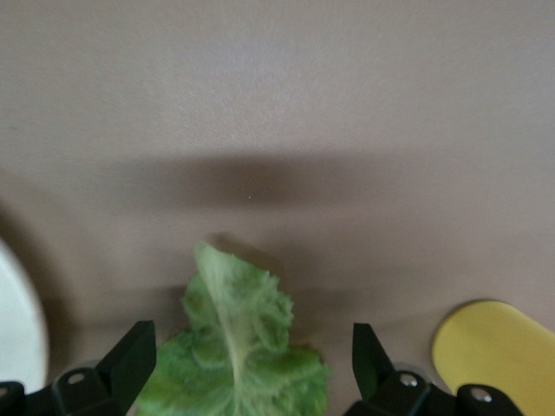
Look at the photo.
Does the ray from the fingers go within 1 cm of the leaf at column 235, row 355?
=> no
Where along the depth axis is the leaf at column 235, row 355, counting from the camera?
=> 18.3 cm
